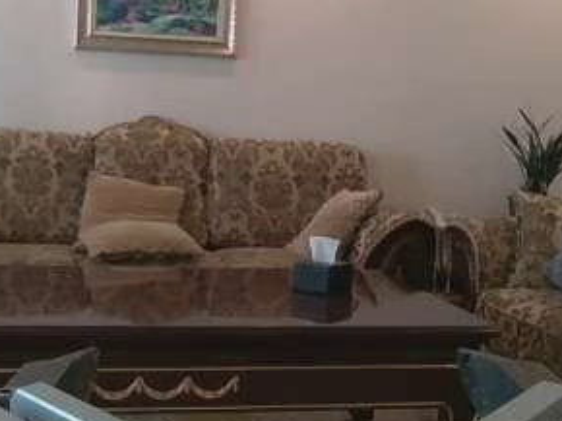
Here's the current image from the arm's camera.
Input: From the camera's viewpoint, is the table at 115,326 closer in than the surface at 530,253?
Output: Yes.
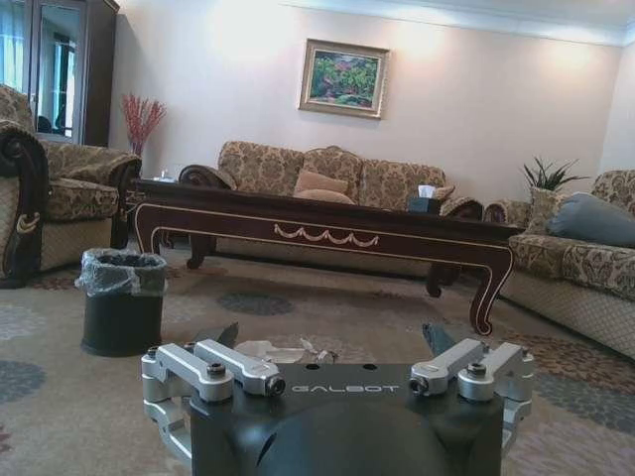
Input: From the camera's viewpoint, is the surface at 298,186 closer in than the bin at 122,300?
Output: No.
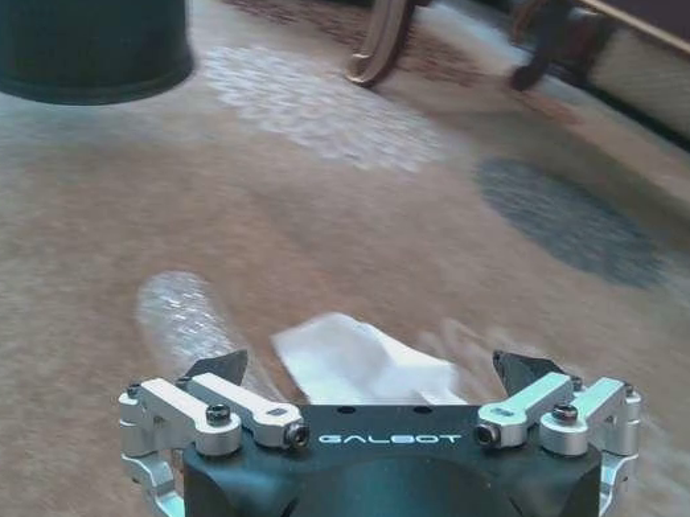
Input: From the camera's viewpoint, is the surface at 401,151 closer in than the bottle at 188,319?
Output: No.
